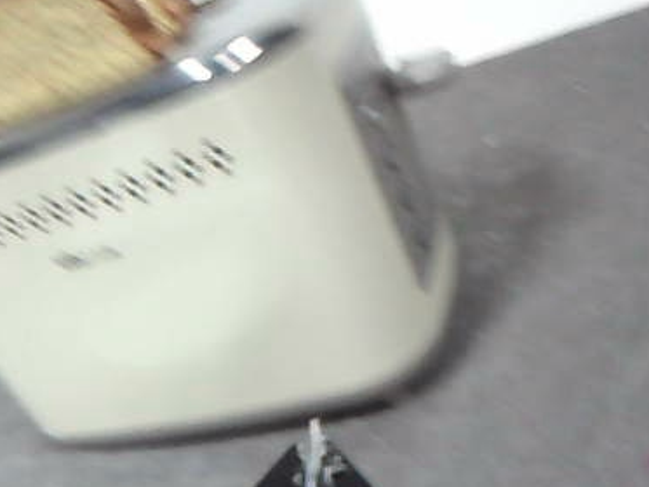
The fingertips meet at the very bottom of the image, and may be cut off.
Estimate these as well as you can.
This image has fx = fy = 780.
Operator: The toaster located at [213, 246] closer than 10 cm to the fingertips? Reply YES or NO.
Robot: NO
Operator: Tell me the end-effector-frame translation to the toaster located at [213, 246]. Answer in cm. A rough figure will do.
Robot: 4 cm to the left, then 2 cm down, then 20 cm forward
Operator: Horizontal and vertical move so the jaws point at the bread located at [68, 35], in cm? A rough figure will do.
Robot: 10 cm to the left, then 6 cm up
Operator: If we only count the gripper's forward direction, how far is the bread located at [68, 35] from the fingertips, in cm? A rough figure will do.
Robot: approximately 22 cm
